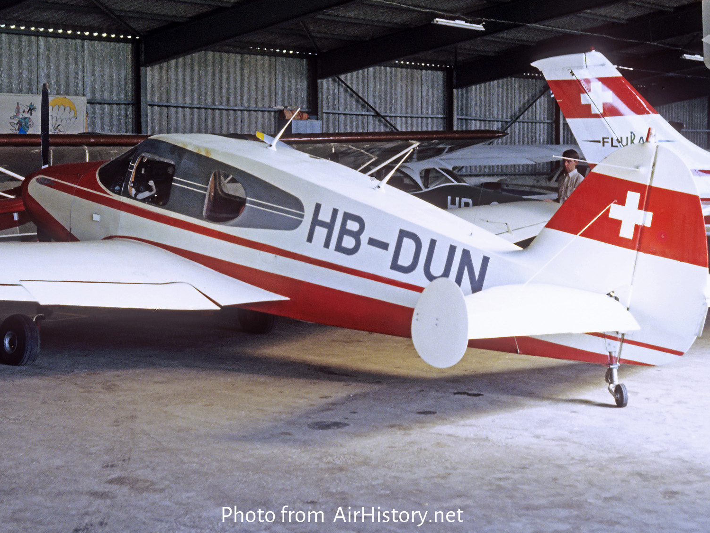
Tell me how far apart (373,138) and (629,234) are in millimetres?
6841

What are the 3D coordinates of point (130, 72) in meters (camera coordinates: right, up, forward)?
(-5.25, 4.53, 19.09)

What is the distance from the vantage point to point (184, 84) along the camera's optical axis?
1989 cm

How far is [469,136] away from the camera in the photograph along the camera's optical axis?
12.0 meters

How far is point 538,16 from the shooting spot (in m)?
17.7

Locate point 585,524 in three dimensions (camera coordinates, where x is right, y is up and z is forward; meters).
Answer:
(1.01, -1.13, 3.61)

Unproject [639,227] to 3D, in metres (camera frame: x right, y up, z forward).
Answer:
(1.76, 0.24, 5.11)

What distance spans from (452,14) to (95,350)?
14.2 m

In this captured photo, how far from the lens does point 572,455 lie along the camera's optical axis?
4.59m

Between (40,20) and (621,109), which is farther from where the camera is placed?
(40,20)

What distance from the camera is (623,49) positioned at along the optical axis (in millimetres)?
25781

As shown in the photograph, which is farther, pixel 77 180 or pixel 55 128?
pixel 55 128

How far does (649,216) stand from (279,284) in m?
2.82

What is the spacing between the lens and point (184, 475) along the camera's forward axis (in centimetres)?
424

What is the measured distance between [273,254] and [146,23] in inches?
525

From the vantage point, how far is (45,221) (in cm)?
824

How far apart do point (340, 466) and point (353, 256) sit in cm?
197

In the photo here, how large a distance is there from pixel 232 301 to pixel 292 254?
61 cm

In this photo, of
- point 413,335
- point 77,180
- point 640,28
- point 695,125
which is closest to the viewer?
point 413,335

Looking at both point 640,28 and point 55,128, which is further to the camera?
point 640,28

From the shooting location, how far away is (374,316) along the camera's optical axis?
5.98m

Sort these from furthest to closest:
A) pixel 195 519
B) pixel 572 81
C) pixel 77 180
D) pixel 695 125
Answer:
pixel 695 125
pixel 572 81
pixel 77 180
pixel 195 519

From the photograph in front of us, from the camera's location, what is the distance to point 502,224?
33.9ft
